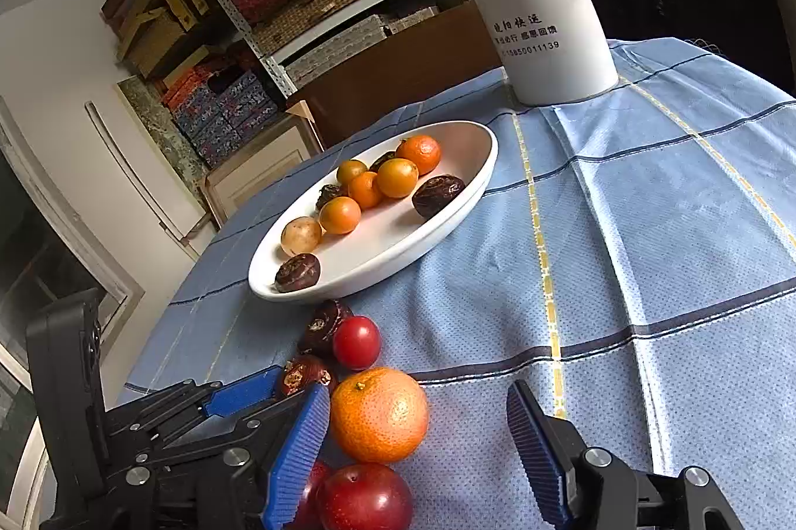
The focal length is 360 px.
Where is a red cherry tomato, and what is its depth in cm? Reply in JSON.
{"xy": [357, 341], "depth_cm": 19.9}
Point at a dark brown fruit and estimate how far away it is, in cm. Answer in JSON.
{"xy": [438, 191], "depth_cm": 26.0}
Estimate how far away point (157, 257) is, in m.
1.190
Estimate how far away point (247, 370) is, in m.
0.274
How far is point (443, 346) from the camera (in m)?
0.195
